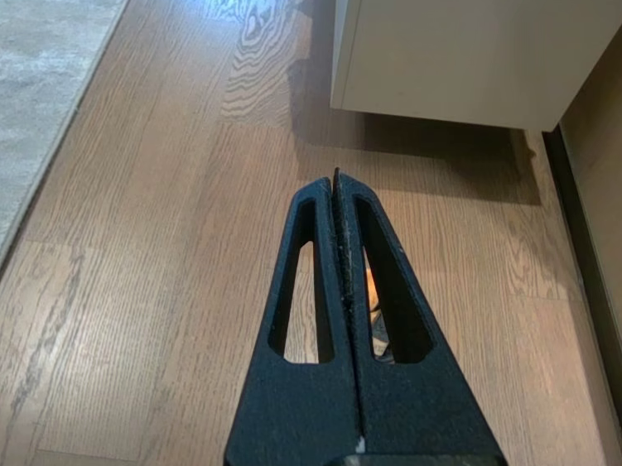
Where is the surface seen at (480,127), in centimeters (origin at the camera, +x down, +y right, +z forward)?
(-21.3, 33.8, 107.3)

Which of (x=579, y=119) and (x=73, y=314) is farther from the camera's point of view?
(x=579, y=119)

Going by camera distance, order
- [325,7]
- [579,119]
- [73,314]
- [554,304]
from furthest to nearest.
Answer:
[325,7] > [579,119] > [554,304] > [73,314]

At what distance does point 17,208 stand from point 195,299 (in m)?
0.34

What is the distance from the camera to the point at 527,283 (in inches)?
34.24

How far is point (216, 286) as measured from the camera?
80.7cm

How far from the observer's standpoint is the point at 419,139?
3.386 feet

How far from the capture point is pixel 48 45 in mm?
1073

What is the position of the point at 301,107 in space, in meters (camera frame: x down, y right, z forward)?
(-0.252, -0.022, 1.050)

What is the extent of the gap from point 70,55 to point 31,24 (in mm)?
144

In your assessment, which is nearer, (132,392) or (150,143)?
(132,392)

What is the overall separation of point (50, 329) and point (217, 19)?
2.560 feet

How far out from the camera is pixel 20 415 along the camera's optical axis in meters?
0.68

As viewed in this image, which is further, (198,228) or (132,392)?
(198,228)

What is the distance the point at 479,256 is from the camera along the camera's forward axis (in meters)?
0.89

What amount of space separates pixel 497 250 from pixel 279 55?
605 millimetres

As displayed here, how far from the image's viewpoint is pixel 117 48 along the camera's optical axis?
109.1 cm

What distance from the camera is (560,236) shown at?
93.7 cm

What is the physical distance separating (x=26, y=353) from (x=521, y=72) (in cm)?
83.8

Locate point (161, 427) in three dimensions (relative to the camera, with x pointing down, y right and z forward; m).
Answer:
(0.251, -0.196, 0.687)

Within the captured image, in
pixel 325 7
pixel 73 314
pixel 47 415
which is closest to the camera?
pixel 47 415

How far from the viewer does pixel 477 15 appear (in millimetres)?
745

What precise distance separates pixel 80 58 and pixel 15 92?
0.15m
